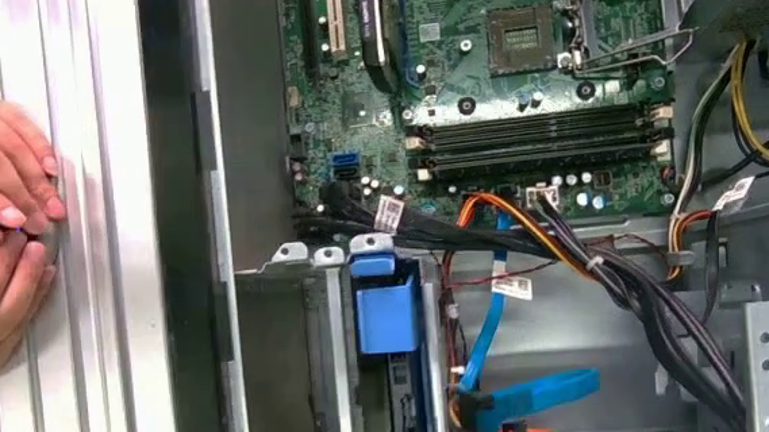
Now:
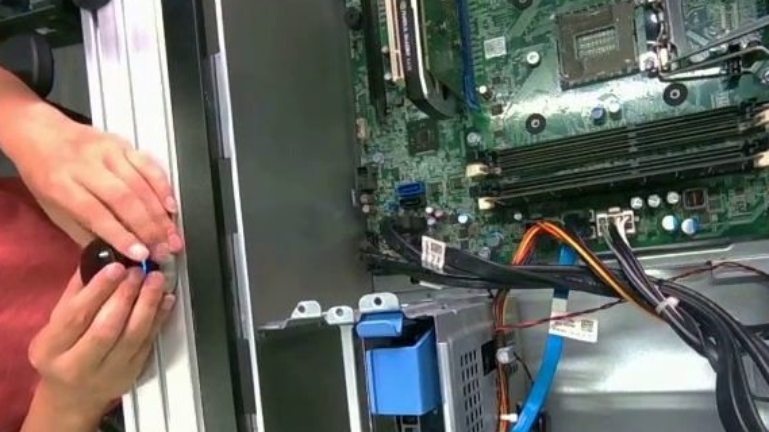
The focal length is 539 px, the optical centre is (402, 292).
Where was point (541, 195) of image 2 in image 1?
[476, 168]
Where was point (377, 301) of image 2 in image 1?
[370, 242]
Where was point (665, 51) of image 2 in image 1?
[579, 53]
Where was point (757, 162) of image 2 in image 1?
[654, 149]
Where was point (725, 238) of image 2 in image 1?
[623, 215]
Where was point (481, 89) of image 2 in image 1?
[419, 69]
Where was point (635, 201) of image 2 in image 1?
[556, 179]
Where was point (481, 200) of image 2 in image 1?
[421, 171]
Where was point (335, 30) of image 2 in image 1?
out of view
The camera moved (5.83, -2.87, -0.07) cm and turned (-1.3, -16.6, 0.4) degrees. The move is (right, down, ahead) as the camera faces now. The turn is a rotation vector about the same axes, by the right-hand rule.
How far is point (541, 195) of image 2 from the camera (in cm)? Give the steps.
In image 1: (476, 168)
Lens distortion: small
With the camera's turn undone = (476, 168) rotated by (1.3, 16.6, -0.4) degrees = (647, 142)
Disparity in x = 647 - 541 = 106 px
Pixels from centre = 647 - 402 = 245 px
Depth = (focal length × move right - pixels from centre × move ahead) / disparity = (539 × 5.83 - 245 × (-0.07)) / 106 = (3142.37 - (-17.15)) / 106 = 3159.52 / 106 = 29.8 cm
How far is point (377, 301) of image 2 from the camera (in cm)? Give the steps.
In image 1: (370, 242)
Lens distortion: small
With the camera's turn undone = (370, 242) rotated by (1.3, 16.6, -0.4) degrees = (528, 228)
Disparity in x = 528 - 377 = 151 px
Pixels from centre = 528 - 402 = 126 px
Depth = (focal length × move right - pixels from centre × move ahead) / disparity = (539 × 5.83 - 126 × (-0.07)) / 151 = (3142.37 - (-8.82)) / 151 = 3151.19 / 151 = 20.9 cm
